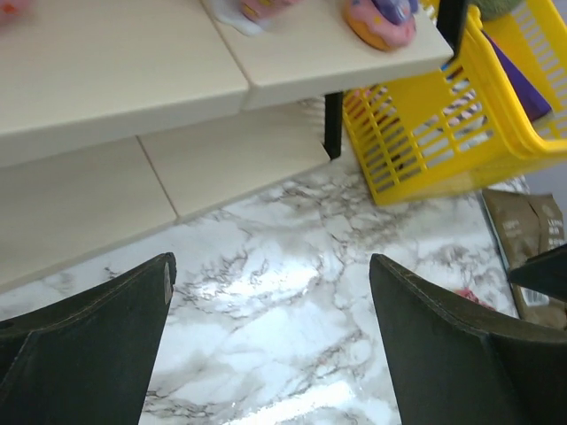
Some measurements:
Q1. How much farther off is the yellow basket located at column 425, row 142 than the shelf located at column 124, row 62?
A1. 265 millimetres farther.

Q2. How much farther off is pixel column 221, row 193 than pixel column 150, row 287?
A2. 269 millimetres farther.

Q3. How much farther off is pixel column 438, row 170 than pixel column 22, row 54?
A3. 273 millimetres farther.

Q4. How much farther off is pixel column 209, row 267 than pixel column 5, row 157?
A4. 253 millimetres farther.

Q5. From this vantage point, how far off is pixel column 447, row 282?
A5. Somewhere near 549 millimetres.

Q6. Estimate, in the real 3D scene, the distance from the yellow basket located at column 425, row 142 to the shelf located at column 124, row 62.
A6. My estimate is 362 millimetres.

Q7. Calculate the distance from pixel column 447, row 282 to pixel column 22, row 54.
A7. About 575 millimetres.

